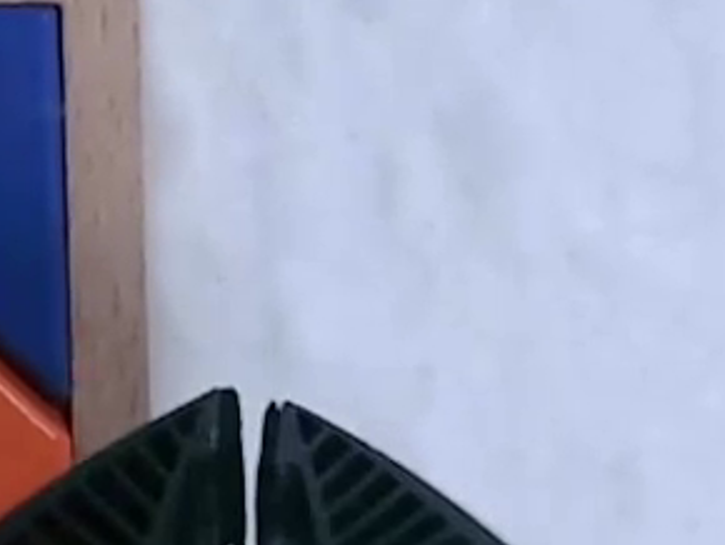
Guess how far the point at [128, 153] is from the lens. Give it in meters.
0.136
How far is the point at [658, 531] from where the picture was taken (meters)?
0.155
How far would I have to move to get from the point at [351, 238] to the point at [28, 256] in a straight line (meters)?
0.041
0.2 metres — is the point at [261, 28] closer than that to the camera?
yes
